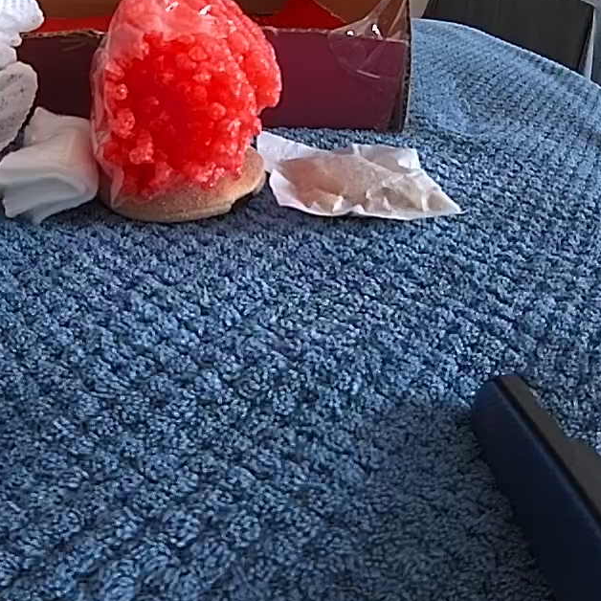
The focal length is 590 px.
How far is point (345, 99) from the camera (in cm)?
22.8
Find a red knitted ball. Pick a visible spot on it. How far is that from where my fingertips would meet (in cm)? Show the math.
Where the fingertips would meet: at (233, 375), depth: about 12.9 cm
Red knitted ball: at (187, 74), depth: about 14.5 cm
Ahead = object depth - fingertip depth = 14.5 - 12.9 = 1.6 cm
Right of the fingertips: about -1.2 cm
Down from the fingertips: about -7.2 cm
Straight-line distance = sqrt(ahead^2 + right^2 + down^2) = sqrt(1.6^2 + (-1.2)^2 + (-7.2)^2) = 7.5 cm
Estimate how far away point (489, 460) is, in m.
0.091
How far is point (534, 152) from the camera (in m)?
0.224
